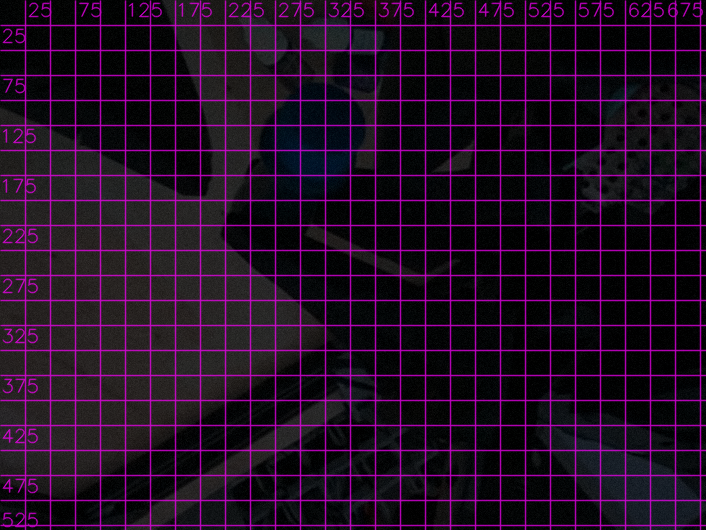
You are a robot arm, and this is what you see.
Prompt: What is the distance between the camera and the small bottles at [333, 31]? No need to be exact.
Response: 25 centimetres

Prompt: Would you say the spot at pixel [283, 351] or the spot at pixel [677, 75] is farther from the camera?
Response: the spot at pixel [283, 351]

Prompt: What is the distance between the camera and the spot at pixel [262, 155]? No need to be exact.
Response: 9 centimetres

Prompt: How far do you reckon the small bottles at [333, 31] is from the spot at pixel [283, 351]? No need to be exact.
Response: 30 centimetres

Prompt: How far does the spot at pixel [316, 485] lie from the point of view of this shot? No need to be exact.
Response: 196 centimetres

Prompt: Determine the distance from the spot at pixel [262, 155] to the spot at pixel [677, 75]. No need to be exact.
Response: 7 centimetres

